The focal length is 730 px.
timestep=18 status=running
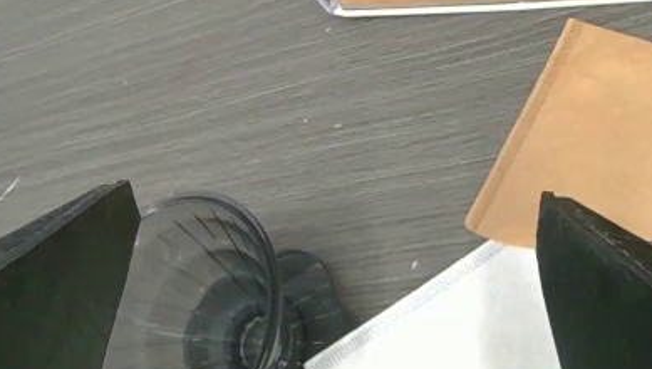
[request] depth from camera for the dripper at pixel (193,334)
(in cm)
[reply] 35 cm.
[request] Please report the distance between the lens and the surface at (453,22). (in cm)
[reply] 38 cm.
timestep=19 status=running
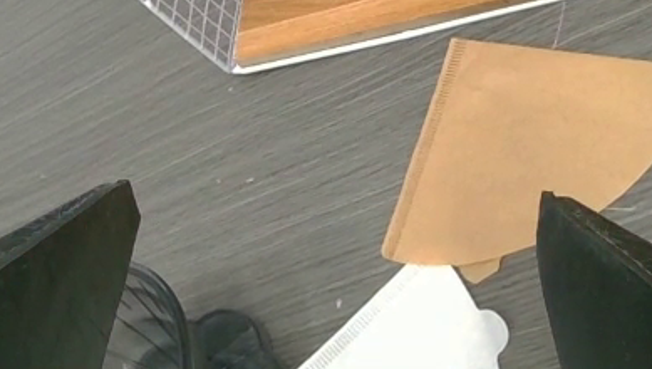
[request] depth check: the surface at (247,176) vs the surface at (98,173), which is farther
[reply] The surface at (98,173).
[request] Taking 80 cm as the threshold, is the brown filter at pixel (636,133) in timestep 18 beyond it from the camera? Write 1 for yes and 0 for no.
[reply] 0
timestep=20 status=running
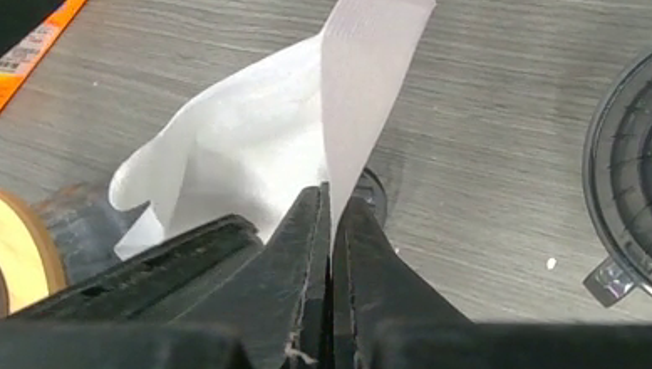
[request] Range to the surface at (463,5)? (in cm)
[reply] 36 cm.
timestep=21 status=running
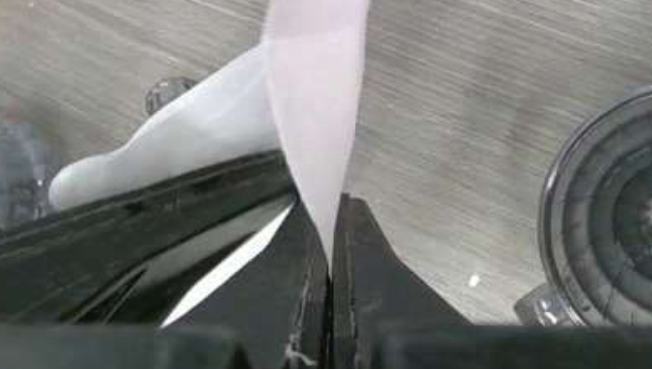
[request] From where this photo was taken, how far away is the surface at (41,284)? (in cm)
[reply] 10 cm.
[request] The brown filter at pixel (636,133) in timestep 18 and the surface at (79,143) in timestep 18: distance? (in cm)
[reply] 35 cm.
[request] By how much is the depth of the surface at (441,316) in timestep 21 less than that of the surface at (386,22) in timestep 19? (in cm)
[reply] 29 cm.
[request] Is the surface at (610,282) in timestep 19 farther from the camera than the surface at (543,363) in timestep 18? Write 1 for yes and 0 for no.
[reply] 0
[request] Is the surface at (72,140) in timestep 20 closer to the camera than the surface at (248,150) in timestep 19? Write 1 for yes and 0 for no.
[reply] 0
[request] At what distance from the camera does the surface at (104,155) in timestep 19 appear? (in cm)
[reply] 46 cm.
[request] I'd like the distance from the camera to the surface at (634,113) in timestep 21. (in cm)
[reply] 26 cm.
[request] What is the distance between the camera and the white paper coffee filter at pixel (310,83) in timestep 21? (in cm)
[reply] 14 cm.
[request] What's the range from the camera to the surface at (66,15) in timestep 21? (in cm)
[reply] 44 cm.
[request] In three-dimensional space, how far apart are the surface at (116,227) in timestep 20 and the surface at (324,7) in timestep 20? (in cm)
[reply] 18 cm.
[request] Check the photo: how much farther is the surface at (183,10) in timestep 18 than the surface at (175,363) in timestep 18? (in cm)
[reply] 15 cm.
